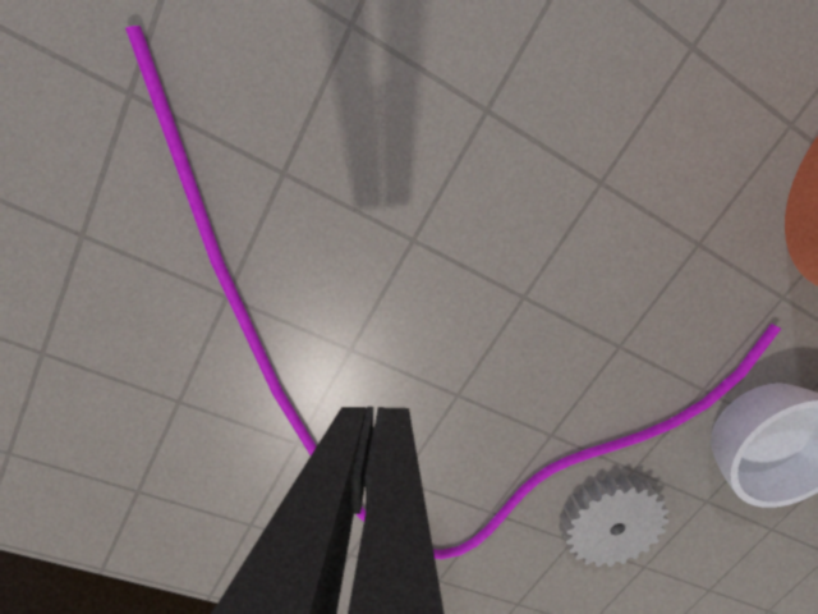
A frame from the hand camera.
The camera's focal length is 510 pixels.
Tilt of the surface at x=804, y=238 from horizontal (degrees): 85°
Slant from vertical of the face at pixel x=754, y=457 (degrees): 90°
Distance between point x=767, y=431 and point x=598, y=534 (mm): 88 mm
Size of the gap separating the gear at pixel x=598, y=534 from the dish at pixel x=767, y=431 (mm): 28 mm
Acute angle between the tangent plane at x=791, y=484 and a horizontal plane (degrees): 80°
